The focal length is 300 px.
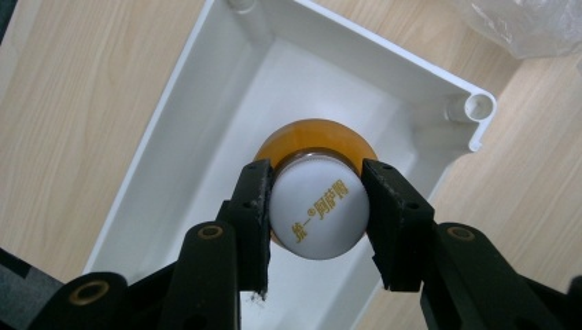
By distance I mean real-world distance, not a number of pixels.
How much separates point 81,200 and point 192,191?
117 mm

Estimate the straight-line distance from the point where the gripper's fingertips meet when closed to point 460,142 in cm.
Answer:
13.3

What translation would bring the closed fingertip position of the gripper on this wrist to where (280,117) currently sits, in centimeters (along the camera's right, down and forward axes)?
(-1.9, -5.1, 15.7)

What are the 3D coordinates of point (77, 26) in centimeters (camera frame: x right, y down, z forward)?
(-20.1, -13.0, 27.8)

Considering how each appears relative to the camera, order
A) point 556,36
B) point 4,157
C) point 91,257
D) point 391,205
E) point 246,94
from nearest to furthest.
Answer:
point 391,205 < point 556,36 < point 91,257 < point 246,94 < point 4,157

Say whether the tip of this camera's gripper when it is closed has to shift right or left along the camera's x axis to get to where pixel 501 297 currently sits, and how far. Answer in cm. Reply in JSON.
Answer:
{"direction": "right", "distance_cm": 2.7}

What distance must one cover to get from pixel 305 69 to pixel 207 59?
0.088 meters

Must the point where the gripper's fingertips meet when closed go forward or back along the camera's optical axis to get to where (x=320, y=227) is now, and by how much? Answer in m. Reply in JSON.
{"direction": "back", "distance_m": 0.022}

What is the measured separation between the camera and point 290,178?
0.090m

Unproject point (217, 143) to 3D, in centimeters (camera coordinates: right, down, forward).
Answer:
(-6.9, -2.0, 27.8)

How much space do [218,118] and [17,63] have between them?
20.7cm

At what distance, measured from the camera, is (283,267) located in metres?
0.284

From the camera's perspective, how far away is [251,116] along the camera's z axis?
0.896 ft

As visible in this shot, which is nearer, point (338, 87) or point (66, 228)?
point (338, 87)

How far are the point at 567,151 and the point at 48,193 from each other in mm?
486

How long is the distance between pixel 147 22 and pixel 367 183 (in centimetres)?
27.0

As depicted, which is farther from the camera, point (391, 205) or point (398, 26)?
point (398, 26)

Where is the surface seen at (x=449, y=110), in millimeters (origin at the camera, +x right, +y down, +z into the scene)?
(107, -37, 201)

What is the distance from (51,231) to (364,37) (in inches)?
13.64

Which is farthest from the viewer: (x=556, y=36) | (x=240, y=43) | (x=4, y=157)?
(x=4, y=157)

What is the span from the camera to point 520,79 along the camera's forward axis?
0.252m

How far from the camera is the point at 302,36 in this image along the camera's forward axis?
233 millimetres

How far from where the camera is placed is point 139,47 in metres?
0.276

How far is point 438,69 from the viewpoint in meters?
0.181

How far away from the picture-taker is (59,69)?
284 mm

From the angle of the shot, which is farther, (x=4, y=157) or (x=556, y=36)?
(x=4, y=157)

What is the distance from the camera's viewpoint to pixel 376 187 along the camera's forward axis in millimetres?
92
